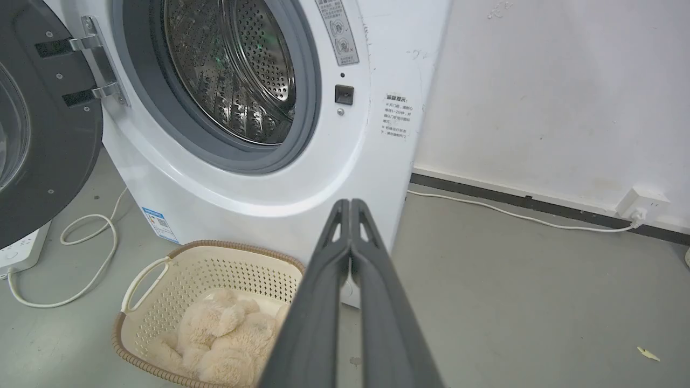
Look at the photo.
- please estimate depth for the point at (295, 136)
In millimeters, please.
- 374 mm
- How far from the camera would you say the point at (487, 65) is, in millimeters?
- 683 mm
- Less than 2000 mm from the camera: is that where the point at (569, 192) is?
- Yes
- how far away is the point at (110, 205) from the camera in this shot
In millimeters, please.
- 830 mm
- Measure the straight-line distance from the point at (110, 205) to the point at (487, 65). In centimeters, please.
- 120.2 cm
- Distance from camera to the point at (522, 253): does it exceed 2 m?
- No
